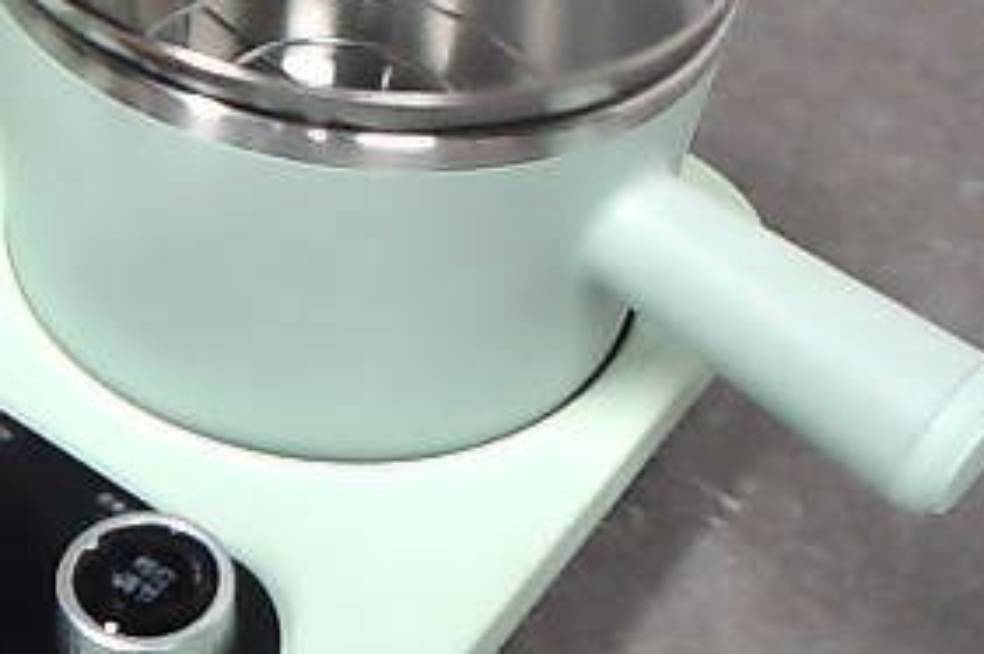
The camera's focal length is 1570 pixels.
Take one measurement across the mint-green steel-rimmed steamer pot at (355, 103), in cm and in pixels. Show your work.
Physical size ≈ 15.0 cm
Edges: (93, 372), (731, 13)
Size in the image = √((731 − 93)² + (372 − 13)²) = 732 px
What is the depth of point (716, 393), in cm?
44.3
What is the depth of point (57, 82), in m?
0.298
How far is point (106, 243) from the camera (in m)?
0.315
